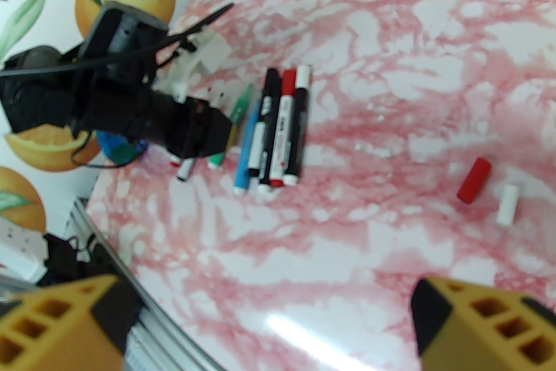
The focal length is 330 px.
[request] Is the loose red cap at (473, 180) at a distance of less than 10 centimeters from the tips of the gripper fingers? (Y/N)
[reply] N
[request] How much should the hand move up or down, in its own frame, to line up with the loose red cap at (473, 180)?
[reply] Down 0.046 meters
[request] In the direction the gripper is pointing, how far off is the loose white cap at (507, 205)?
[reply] 0.100 meters
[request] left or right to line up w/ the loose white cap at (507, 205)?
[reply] Right
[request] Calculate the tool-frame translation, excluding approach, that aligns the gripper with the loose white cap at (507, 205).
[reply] Right 0.183 meters and down 0.051 meters
